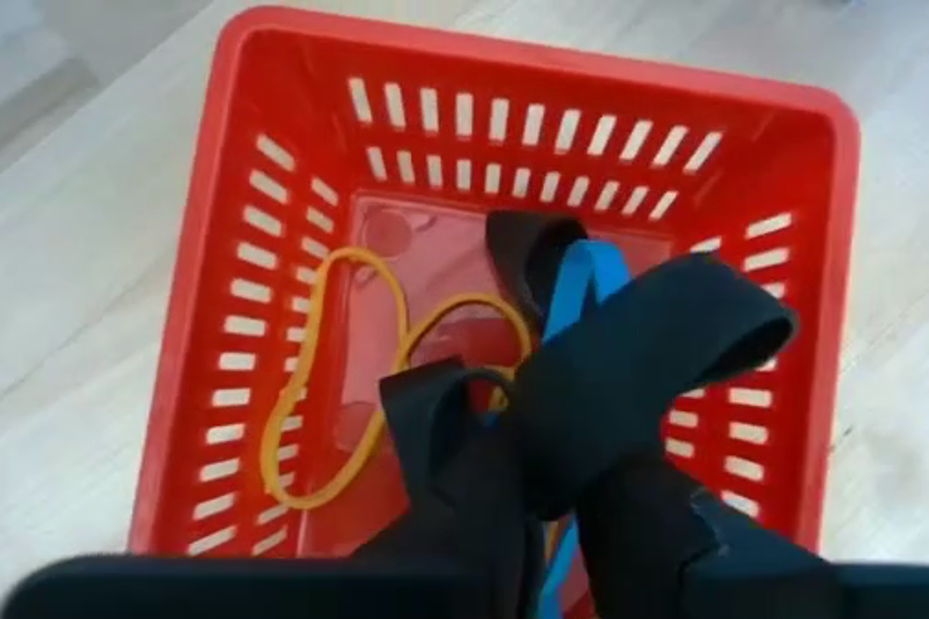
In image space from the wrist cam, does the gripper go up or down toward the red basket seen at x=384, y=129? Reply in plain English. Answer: In the wrist camera image, pointing straight at the red basket seen at x=384, y=129 requires the gripper to move up.
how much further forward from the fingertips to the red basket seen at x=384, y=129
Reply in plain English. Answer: For the fingertips to be even with the red basket seen at x=384, y=129, the arm must advance 38 mm.
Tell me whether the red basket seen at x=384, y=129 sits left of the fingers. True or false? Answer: true
